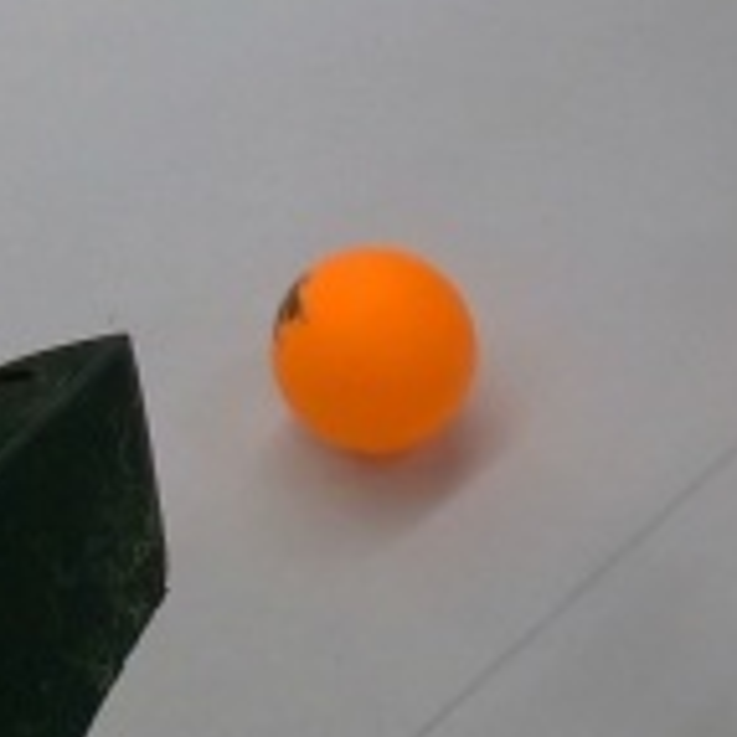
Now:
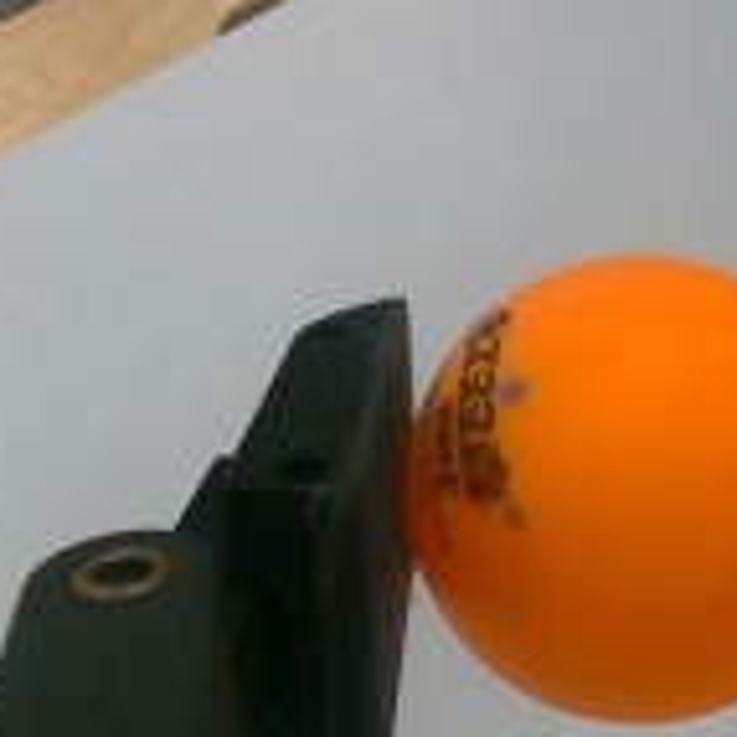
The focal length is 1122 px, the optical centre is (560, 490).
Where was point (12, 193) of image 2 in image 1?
out of view
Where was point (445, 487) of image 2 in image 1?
moved
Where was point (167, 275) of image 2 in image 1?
[137, 42]
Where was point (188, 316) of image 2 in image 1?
[153, 75]
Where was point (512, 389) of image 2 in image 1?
moved
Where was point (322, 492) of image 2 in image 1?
on the gripper
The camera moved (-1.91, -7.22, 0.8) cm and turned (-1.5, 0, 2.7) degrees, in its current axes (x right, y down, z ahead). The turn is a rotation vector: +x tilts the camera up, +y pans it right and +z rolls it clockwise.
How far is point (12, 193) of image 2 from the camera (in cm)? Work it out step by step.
Match in image 1: out of view, so can't triangulate
Estimated depth ≈ 33.3 cm
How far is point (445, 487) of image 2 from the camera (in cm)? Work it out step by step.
Match in image 1: it moved, so can't triangulate
Estimated depth ≈ 9.7 cm
